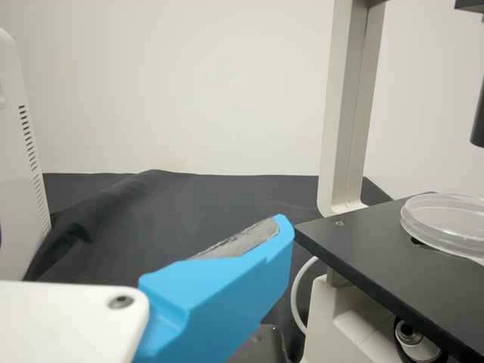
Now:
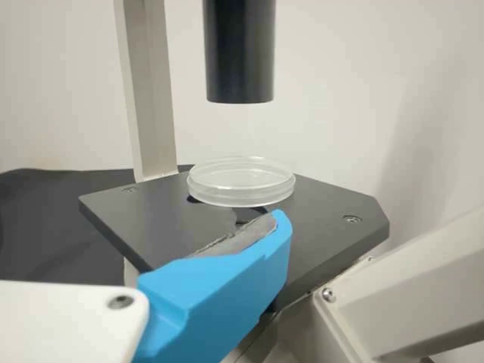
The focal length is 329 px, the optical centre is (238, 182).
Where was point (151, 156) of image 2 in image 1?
[340, 186]
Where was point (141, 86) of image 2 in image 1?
[347, 118]
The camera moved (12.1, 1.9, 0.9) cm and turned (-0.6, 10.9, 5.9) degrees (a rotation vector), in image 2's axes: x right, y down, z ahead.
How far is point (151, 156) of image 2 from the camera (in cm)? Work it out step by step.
In image 1: (340, 186)
Lens distortion: small
Corrected for the turn = (340, 186) rotated by (0.6, -10.9, -5.9) degrees = (274, 176)
Disparity in x = 274 - 151 = 123 px
Pixels from centre = 274 - 238 = 36 px
Depth = (focal length * move right - pixels from centre * move ahead) / disparity = (329 * 12.1 - 36 * 0.9) / 123 = (3980.9 - 32.4) / 123 = 3948.5 / 123 = 32.1 cm
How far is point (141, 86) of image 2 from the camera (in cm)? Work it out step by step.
In image 1: (347, 118)
Lens distortion: small
Corrected for the turn = (347, 118) rotated by (0.6, -10.9, -5.9) degrees = (274, 110)
Disparity in x = 274 - 141 = 133 px
Pixels from centre = 274 - 238 = 36 px
Depth = (focal length * move right - pixels from centre * move ahead) / disparity = (329 * 12.1 - 36 * 0.9) / 133 = (3980.9 - 32.4) / 133 = 3948.5 / 133 = 29.7 cm
